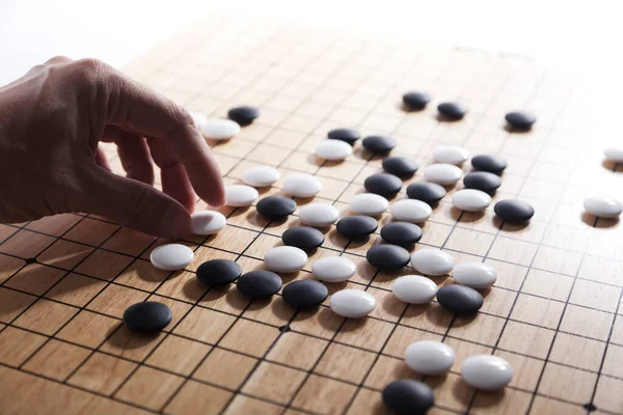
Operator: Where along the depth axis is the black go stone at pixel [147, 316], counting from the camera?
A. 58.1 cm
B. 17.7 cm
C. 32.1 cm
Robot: A. 58.1 cm
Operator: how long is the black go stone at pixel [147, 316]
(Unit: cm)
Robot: 2.2 cm
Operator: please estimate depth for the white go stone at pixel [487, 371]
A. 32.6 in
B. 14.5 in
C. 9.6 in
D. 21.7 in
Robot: D. 21.7 in
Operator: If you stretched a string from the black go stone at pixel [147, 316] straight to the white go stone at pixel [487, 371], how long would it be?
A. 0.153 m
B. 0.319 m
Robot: A. 0.153 m
